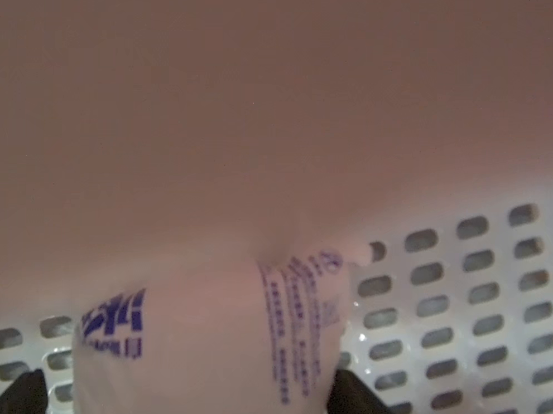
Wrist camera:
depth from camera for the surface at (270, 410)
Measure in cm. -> 8.5 centimetres.
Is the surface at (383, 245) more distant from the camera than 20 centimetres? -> No.
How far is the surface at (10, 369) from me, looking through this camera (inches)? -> 4.0 inches.
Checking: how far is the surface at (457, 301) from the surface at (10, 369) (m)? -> 0.140 metres.
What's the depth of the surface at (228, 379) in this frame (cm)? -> 8.2 centimetres.
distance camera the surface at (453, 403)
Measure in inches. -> 5.5 inches.
